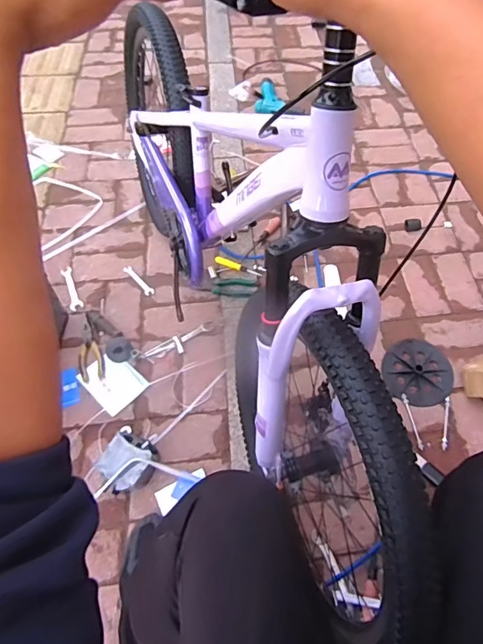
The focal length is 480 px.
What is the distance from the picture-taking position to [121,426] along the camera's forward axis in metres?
1.106

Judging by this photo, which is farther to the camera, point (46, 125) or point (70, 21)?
point (46, 125)

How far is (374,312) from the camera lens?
1.912ft

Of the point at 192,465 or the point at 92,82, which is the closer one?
the point at 192,465

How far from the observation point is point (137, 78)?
1286 millimetres

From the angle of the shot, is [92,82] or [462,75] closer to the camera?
[462,75]

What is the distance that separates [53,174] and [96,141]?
219mm

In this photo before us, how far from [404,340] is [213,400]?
1.573 ft

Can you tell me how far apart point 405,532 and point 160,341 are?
820 millimetres

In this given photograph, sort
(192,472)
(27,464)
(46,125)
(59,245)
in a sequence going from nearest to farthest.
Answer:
(27,464), (192,472), (59,245), (46,125)

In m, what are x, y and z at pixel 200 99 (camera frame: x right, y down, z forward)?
(-0.073, -0.409, 0.850)

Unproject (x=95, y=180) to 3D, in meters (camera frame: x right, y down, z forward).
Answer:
(-0.446, -0.447, 1.511)

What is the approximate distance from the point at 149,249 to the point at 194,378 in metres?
0.419

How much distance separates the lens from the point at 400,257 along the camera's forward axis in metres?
1.298

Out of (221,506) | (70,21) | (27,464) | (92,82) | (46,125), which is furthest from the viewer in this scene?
(92,82)

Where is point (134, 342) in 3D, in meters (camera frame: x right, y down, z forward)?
(-0.249, 0.042, 1.202)

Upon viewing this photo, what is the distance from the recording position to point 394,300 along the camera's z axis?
48.04 inches

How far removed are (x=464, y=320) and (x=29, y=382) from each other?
1.182 m

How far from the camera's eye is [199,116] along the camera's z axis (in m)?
0.864

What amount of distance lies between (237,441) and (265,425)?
405 mm

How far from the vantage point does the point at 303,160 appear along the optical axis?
51.8cm

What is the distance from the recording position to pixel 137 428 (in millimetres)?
1089

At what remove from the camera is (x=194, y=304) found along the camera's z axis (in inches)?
49.25
